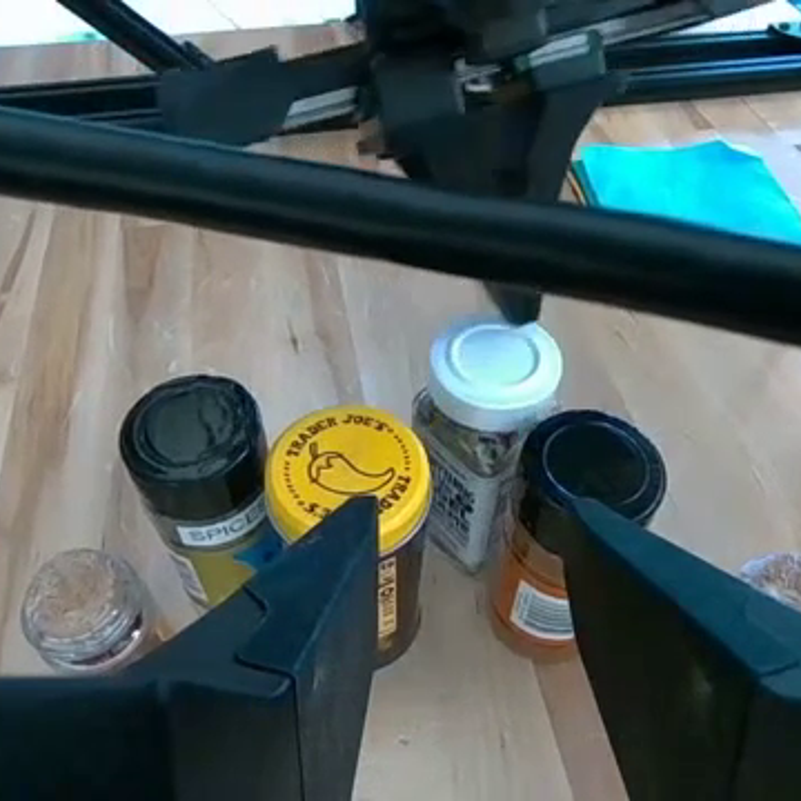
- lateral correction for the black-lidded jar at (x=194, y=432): Left.
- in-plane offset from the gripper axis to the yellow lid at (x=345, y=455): Left 2.9 cm / down 3.4 cm.
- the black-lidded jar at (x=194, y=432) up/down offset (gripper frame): Down 3.1 cm.
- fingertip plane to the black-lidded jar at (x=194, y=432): 11.0 cm.
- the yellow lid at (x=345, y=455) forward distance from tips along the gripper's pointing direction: 10.0 cm.
